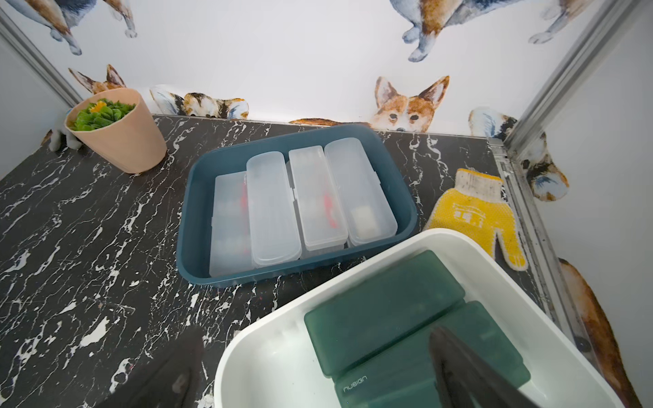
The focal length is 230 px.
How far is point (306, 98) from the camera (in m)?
0.559
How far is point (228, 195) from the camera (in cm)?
43.0
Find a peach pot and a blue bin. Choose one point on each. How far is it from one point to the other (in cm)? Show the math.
Peach pot: at (130, 142), depth ≈ 44.8 cm
Blue bin: at (225, 160), depth ≈ 45.1 cm
Offset in the image plane ≈ 18.8 cm
Depth offset = 45.1 − 44.8 = 0.3 cm
Distance = √(offset in the image plane² + depth offset²) = √(18.8² + 0.3²) = 18.8 cm
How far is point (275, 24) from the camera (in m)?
0.457
